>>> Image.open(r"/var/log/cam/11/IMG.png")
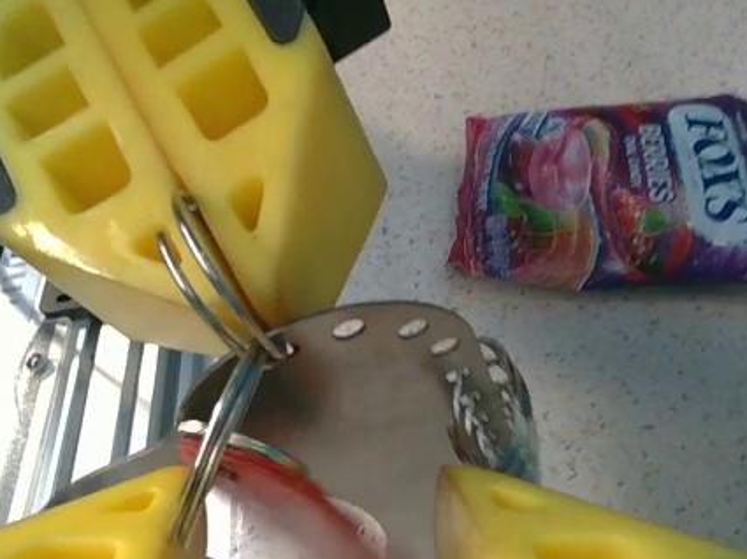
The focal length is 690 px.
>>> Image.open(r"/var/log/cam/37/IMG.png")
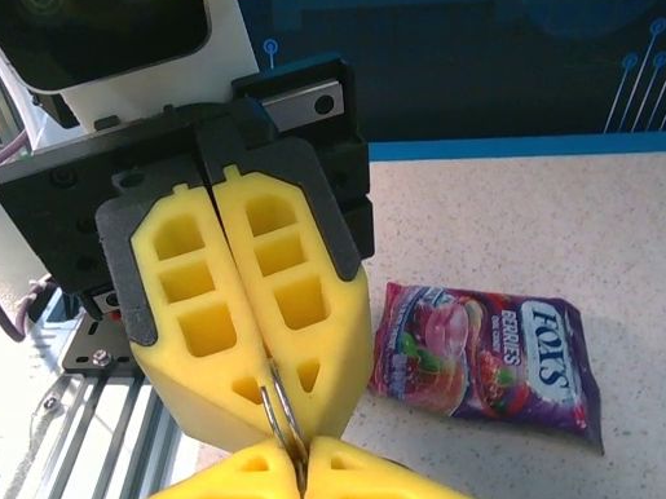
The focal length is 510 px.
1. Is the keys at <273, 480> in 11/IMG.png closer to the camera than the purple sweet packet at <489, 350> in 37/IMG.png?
Yep
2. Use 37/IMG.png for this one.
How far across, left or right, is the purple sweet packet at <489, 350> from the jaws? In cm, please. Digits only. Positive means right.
13.7
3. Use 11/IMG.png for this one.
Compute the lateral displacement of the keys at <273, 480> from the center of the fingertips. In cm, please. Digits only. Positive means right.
-0.7
